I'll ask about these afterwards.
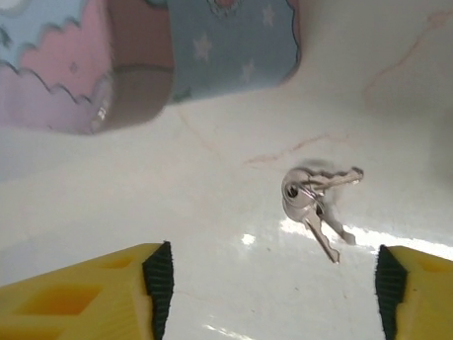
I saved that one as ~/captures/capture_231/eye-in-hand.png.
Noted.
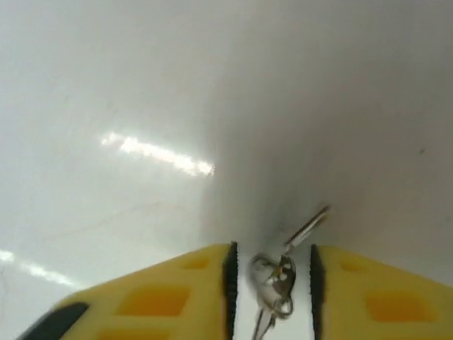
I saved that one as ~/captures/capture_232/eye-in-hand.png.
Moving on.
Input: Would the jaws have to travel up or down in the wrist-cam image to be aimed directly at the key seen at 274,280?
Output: down
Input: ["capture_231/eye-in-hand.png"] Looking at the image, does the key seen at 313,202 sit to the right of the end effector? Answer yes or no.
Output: yes
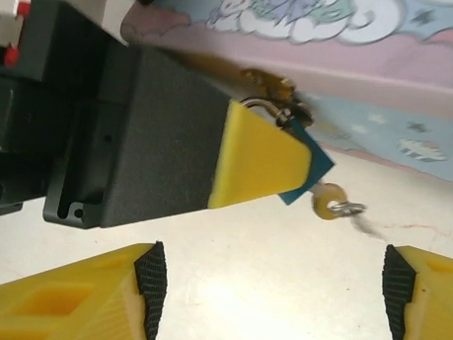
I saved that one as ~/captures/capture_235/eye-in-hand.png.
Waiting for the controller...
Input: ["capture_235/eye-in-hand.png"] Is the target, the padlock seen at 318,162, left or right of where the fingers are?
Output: right
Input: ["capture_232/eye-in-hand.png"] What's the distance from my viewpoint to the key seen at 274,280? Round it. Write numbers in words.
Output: ten centimetres
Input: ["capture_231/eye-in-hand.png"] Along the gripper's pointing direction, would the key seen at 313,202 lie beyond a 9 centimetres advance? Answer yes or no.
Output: no
